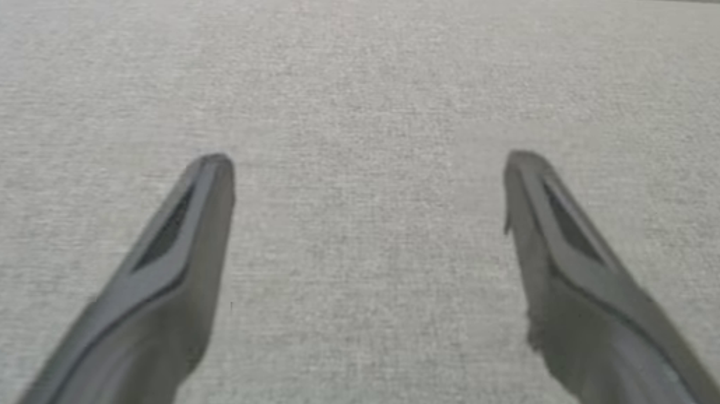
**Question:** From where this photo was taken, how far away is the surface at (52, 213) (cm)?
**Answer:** Close to 21.2 centimeters.

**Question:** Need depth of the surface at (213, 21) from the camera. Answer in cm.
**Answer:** Maybe 32.3 centimeters.

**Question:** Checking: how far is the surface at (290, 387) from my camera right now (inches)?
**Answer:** 6.8 inches.

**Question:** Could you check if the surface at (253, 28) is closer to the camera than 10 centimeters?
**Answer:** No.

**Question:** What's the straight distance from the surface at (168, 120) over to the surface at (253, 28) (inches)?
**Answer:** 3.5 inches

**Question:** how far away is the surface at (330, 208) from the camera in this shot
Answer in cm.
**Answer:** That's 21.8 centimeters.

